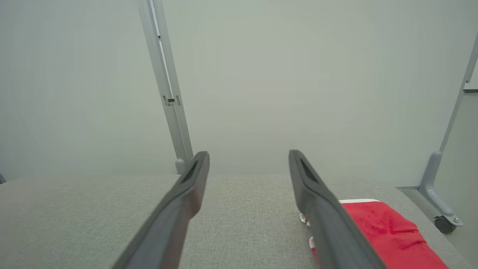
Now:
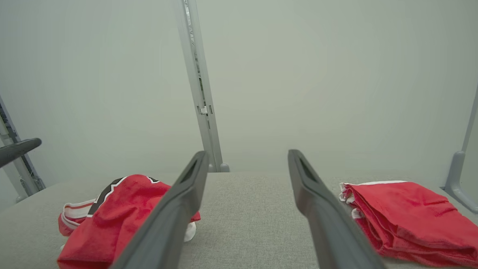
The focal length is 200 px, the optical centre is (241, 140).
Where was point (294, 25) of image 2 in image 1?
[270, 8]
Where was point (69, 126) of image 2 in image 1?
[23, 115]
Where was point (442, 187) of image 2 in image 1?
[417, 187]
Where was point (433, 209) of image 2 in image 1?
[399, 242]
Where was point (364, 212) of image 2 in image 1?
hidden
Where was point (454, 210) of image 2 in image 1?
[422, 242]
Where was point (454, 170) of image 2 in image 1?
[430, 170]
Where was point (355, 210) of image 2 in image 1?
[313, 237]
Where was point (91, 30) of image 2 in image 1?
[39, 5]
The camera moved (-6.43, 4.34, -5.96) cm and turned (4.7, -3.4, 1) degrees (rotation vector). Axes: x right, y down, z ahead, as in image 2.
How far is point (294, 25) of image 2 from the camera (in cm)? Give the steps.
Same point in image 1: (270, 8)
Lens distortion: small
With the camera's turn undone = (270, 8) rotated by (-4.7, 3.4, -1) degrees = (278, 29)
Parallax in x = 278 - 294 = -16 px
Pixels from centre = 278 - 241 = 37 px
Depth = (focal length * move right - pixels from centre * move ahead) / parallax = (200 * (-6.43) - 37 * (-5.96)) / (-16) = (-1286 - (-220.52)) / (-16) = -1065.48 / (-16) = 66.6 cm
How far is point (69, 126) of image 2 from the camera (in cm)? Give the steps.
Same point in image 1: (23, 115)
Lens distortion: too large to triangulate
Estimated depth ~ 94.2 cm
